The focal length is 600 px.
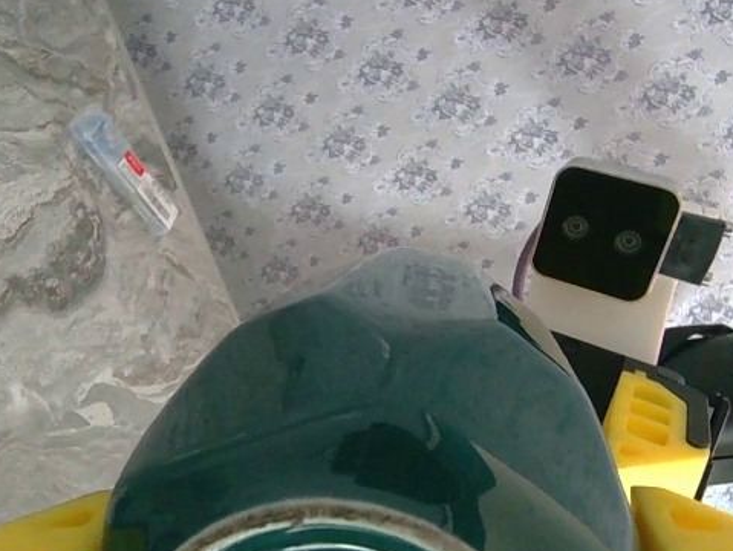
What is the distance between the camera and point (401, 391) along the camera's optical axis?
0.212 feet

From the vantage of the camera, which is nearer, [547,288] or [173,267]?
[547,288]

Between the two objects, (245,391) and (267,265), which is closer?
(245,391)

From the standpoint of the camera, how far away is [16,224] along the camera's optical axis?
43.4 cm

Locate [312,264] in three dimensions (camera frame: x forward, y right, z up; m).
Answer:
(0.725, -0.064, 0.013)

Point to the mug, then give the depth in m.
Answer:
[377,426], 0.060 m

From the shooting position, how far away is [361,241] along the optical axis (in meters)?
0.70

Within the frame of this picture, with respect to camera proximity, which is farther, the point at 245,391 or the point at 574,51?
the point at 574,51

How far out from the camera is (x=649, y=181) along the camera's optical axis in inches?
7.96

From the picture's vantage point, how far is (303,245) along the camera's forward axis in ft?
2.37

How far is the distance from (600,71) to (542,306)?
1.484ft

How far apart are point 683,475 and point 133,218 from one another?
51.5 cm

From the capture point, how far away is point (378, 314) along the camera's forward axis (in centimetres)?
8.1

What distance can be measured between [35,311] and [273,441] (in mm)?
435

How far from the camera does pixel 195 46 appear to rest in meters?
0.68

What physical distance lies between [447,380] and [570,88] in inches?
23.69

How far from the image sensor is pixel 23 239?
43.7 cm

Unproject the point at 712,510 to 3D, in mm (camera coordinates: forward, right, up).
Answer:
(80, 47, -32)
